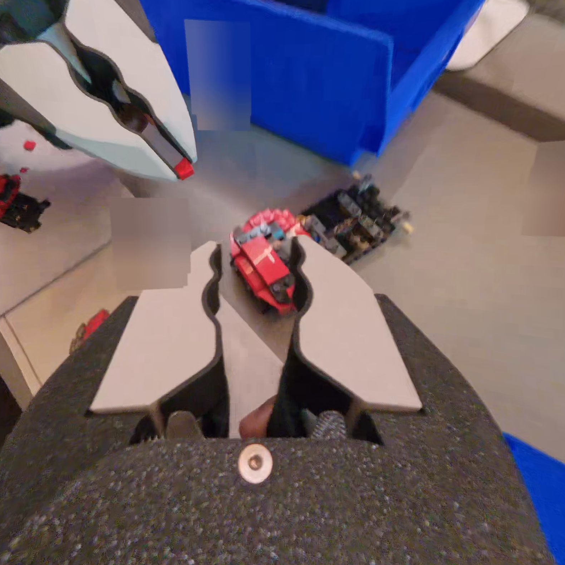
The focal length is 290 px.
Question: Guess how far the small red brick at pixel (x=185, y=168) is from the lens. Use inches. Just the number.
Answer: 5.6

Question: Guess how far the point at (x=326, y=88) is from the lens. Use inches. Just the number.
Answer: 7.2

Question: Guess how far the point at (x=428, y=81) is from the lens. Use inches. Just the number.
Answer: 8.9

